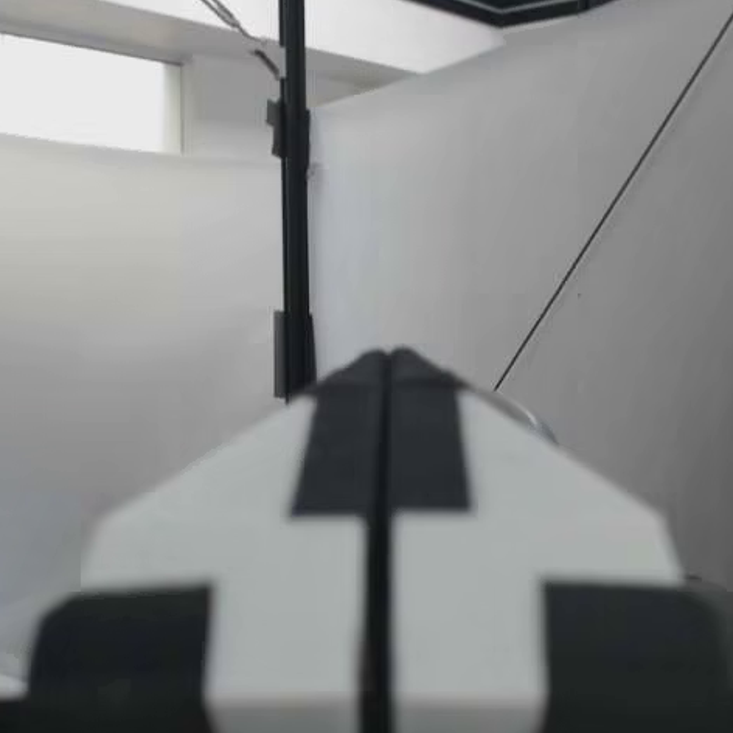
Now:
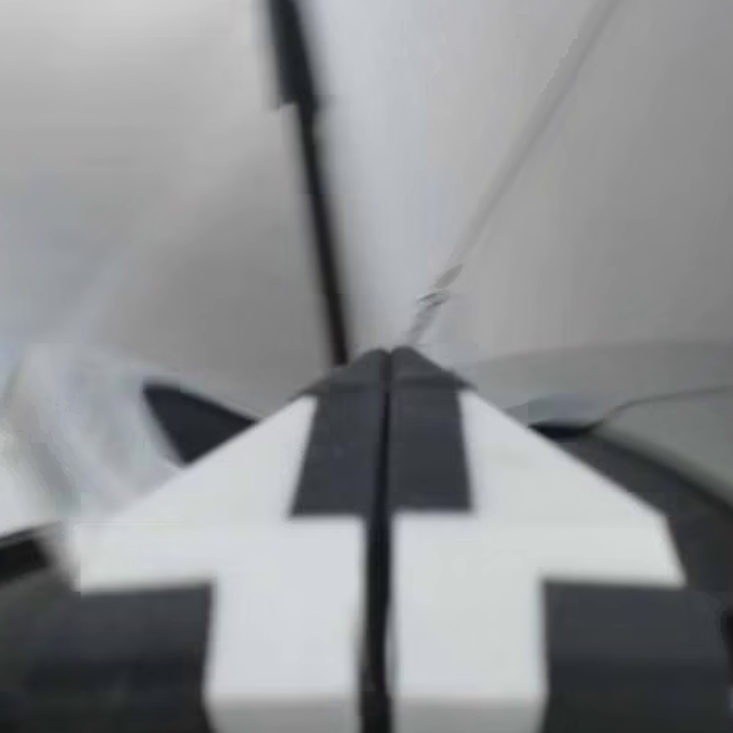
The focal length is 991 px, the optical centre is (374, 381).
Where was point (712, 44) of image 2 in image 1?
[587, 365]
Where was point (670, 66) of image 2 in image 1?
[560, 379]
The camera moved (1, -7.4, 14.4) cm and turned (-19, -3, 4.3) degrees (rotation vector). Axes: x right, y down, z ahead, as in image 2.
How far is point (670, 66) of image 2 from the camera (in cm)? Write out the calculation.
In image 1: (560, 379)
Lens distortion: small
Without the rotation = (560, 379) rotated by (19, 3, -4.3) degrees = (614, 18)
Parallax in x = 614 - 670 = -56 px
Pixels from centre = 614 - 374 = 240 px
Depth = (focal length · move right - pixels from centre · move ahead) / parallax = (991 · 1 - 240 · 14.4) / (-56) = (991 - 3456) / (-56) = -2465 / (-56) = 44.0 cm
